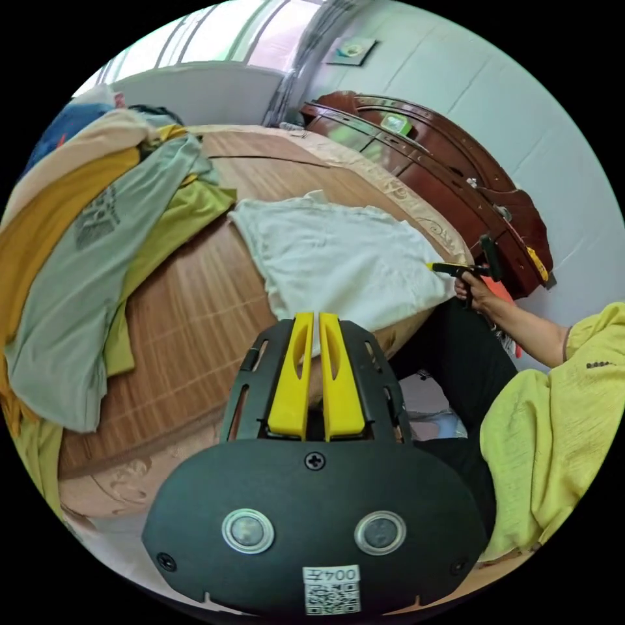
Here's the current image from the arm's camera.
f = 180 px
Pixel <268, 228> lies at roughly 407 millimetres from the camera.
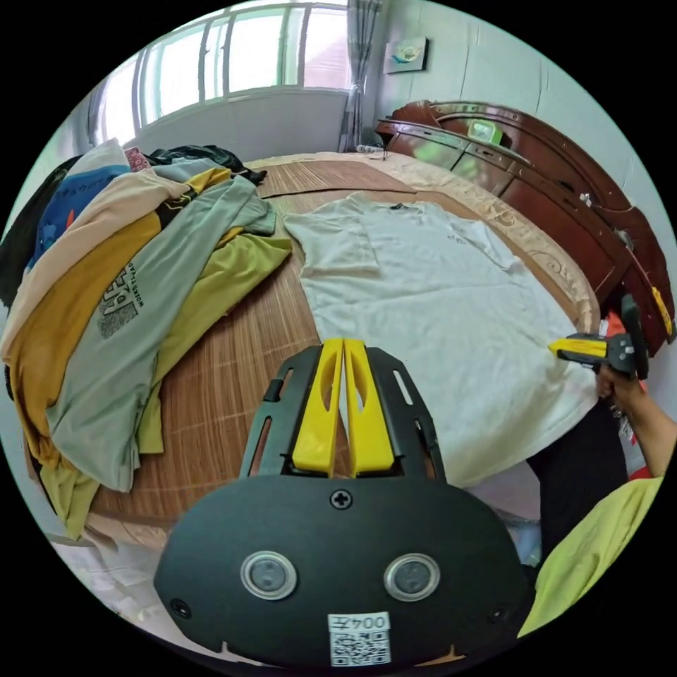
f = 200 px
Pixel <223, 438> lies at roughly 235 millimetres from the camera.
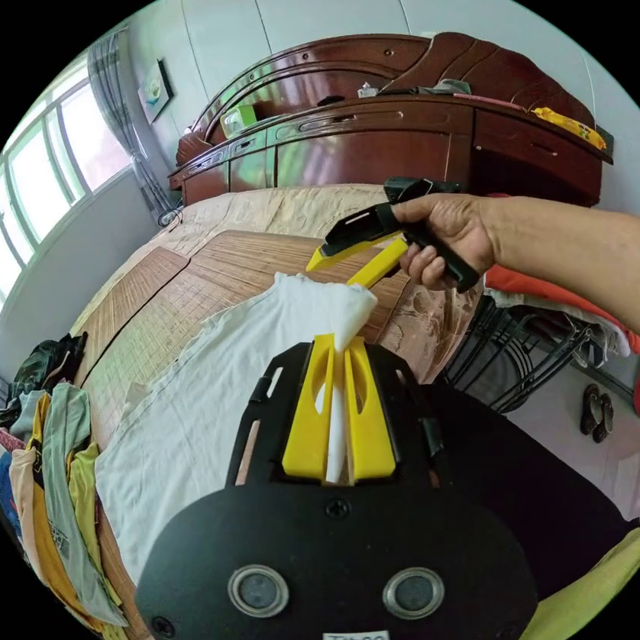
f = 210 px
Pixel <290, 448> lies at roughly 63 millimetres from the camera.
